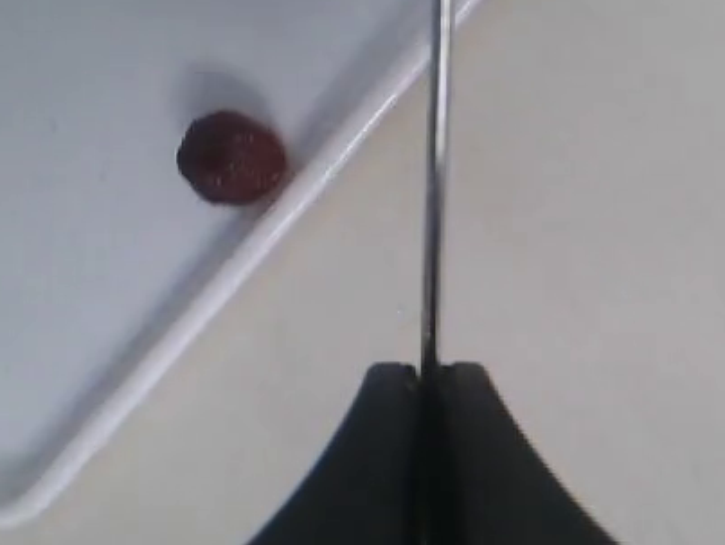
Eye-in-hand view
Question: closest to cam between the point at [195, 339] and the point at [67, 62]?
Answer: the point at [195, 339]

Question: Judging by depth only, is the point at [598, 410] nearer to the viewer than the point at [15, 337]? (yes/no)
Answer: yes

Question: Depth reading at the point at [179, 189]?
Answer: around 25.8 centimeters

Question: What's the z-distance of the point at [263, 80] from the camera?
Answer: around 24.8 centimeters

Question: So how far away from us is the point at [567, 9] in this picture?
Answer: around 20.7 centimeters

